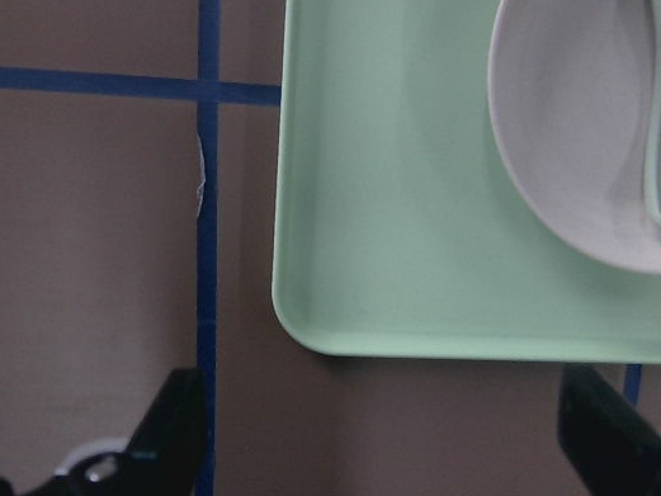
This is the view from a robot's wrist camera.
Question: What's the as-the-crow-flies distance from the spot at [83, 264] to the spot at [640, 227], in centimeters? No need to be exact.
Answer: roughly 28 cm

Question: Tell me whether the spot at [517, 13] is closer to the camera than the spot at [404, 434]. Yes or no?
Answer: yes

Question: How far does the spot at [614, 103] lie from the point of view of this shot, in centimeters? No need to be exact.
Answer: roughly 30 cm

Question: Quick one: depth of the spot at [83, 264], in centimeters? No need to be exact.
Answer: roughly 29 cm

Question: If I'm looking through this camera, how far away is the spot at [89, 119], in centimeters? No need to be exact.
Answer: roughly 28 cm

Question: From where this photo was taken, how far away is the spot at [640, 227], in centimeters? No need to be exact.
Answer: roughly 31 cm

